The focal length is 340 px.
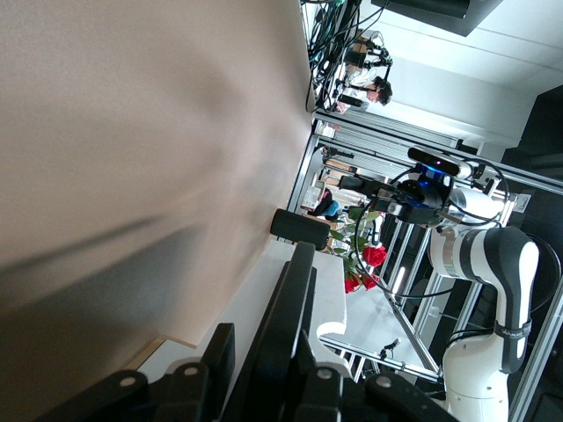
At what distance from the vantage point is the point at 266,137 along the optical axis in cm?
68.4

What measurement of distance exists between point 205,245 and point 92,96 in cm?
33.1

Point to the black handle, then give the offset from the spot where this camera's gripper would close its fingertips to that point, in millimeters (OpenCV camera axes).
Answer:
[296, 308], offset (16, -16, 6)

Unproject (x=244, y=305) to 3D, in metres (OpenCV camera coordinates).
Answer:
(-0.025, 0.057, 0.216)

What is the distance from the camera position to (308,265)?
22.4cm

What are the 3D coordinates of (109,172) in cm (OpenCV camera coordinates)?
(-12.0, -2.9, 23.3)

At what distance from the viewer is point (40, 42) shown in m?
0.154

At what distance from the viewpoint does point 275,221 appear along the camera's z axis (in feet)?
3.826

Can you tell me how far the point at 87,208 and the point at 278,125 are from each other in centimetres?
59.2

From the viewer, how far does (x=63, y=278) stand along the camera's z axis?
0.720 ft

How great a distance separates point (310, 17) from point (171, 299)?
68.7 centimetres

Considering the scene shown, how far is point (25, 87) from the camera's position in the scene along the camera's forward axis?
0.505 feet

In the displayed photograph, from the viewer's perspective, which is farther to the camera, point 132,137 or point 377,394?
point 132,137

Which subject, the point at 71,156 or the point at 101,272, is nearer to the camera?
the point at 71,156

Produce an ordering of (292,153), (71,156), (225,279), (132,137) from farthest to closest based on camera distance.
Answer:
(292,153) > (225,279) > (132,137) > (71,156)

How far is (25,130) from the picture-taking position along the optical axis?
16.0cm

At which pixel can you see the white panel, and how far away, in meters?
(332, 304), 0.255 meters

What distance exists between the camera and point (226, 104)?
16.13 inches

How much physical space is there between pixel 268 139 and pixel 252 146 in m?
0.115
